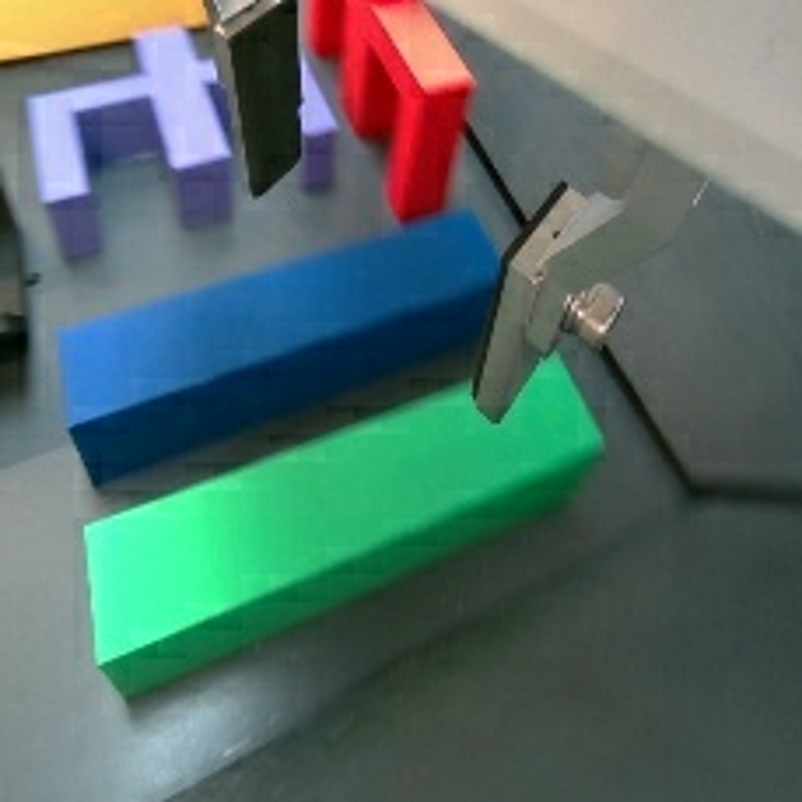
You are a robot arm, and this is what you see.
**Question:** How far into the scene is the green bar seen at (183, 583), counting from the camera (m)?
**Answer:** 0.184 m

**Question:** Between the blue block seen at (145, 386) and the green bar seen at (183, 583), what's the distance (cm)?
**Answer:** 6.3 cm

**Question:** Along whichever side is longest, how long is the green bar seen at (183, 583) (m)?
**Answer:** 0.197 m

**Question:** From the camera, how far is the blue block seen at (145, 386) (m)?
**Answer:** 0.215 m

